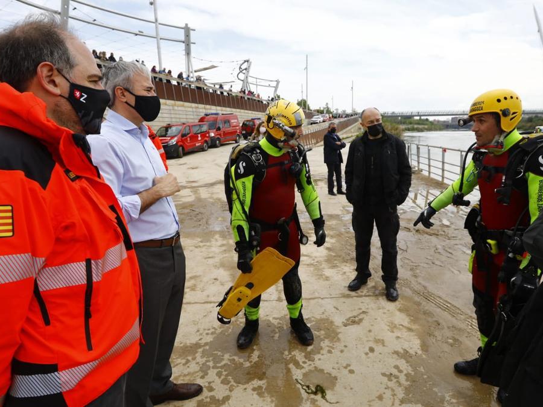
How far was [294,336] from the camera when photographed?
305 centimetres

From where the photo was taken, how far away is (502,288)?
224 cm

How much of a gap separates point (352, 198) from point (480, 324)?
1.85 metres

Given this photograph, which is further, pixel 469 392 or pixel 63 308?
pixel 469 392

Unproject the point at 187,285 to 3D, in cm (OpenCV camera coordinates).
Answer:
(-102, 100, 405)

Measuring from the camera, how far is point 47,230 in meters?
1.04

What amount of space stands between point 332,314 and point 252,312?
2.91 ft

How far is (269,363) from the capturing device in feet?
8.89

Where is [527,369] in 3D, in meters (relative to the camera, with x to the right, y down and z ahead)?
(1.03, 0.67, 1.26)

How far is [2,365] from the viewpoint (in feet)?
3.28

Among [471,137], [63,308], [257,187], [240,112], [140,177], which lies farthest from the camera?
[240,112]

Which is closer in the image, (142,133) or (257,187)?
(142,133)

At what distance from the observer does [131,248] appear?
1.48 metres

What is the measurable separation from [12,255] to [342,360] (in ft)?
8.07

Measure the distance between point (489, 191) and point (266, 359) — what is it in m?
2.22

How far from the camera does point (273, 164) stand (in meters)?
2.81

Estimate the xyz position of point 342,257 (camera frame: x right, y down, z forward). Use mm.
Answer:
(1037, 787, 4699)

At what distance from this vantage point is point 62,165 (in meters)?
1.18

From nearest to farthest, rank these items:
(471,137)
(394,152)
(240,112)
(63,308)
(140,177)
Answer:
(63,308), (140,177), (394,152), (471,137), (240,112)

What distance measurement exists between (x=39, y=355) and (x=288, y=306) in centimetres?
223

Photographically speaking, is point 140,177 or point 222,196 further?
point 222,196

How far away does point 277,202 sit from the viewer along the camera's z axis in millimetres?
2822

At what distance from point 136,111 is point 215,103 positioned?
111 feet
